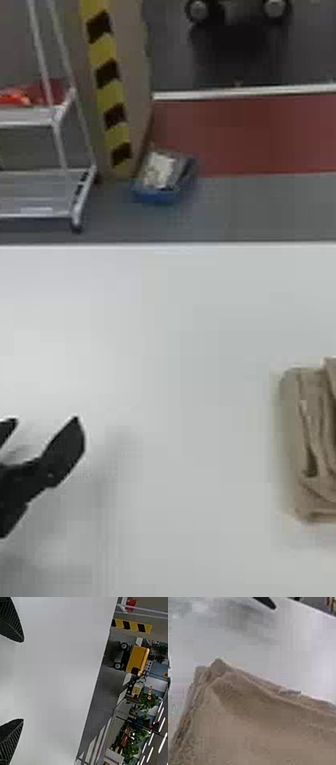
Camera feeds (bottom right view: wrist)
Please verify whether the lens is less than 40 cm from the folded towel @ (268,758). yes
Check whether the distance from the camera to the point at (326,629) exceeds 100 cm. no
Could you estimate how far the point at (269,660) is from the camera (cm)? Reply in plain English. The scene depth at the point at (269,660) is 47.2 cm.
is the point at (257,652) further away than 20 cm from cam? yes
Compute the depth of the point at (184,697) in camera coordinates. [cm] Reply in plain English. The point at (184,697) has a depth from the camera of 33.0 cm.
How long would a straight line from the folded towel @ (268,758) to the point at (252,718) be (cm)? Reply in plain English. A string stretched from the folded towel @ (268,758) to the point at (252,718) would measure 5.0 cm.
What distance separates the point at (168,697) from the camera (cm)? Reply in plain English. The range from the camera to the point at (168,697) is 31.9 cm.
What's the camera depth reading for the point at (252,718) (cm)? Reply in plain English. The distance from the camera to the point at (252,718) is 30.7 cm.
